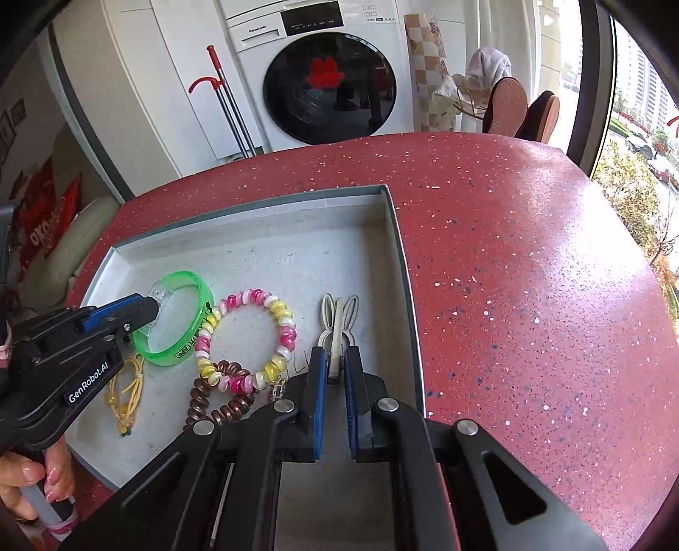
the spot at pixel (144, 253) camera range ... 216 mm
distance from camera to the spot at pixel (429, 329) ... 139 mm
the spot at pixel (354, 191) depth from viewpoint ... 168 mm
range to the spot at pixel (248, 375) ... 123 mm
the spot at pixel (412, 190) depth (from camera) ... 209 mm
